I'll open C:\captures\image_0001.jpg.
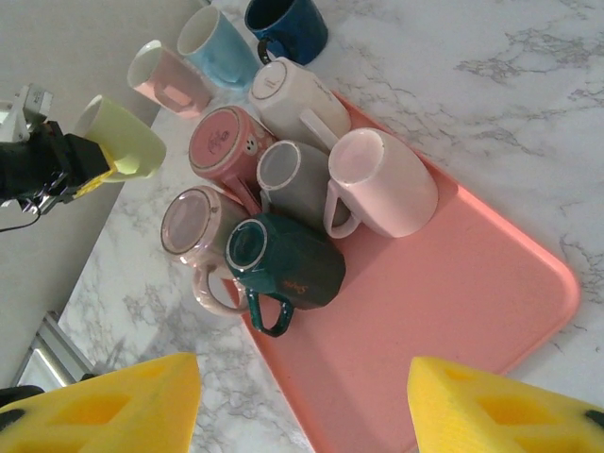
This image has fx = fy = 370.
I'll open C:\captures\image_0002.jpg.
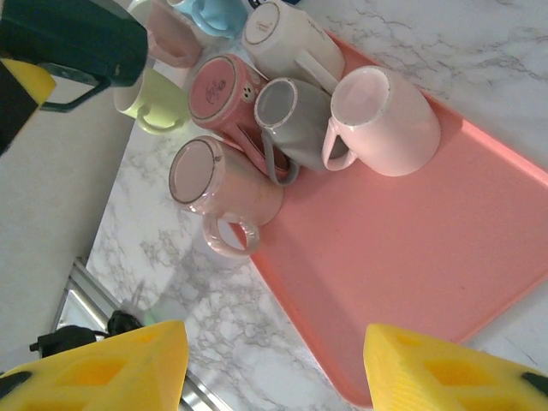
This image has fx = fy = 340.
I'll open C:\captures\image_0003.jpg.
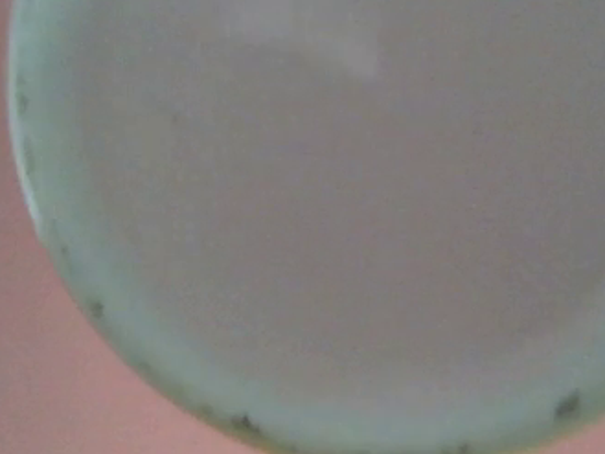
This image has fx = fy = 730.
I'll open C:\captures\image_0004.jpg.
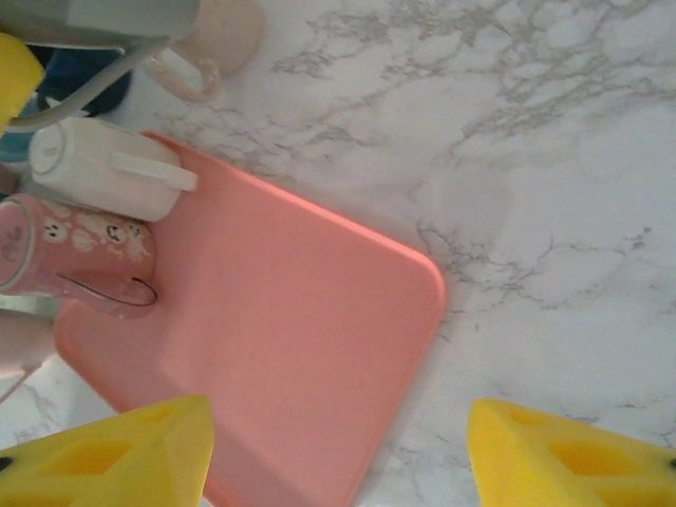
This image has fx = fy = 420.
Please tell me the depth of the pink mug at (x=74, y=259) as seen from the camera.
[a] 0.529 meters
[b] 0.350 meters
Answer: [b] 0.350 meters
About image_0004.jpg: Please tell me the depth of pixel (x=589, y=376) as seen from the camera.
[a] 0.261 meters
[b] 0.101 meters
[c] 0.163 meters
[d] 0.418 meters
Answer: [a] 0.261 meters
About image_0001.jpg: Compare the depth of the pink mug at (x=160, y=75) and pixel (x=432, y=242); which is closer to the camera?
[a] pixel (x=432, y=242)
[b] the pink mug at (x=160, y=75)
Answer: [a] pixel (x=432, y=242)
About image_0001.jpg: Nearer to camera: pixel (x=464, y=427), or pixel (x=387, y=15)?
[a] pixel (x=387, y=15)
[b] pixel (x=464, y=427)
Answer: [b] pixel (x=464, y=427)
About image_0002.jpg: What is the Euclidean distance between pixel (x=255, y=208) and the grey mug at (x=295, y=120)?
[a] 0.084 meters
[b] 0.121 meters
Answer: [b] 0.121 meters
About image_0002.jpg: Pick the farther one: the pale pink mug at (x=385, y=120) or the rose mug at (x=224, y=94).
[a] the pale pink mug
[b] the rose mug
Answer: [b] the rose mug
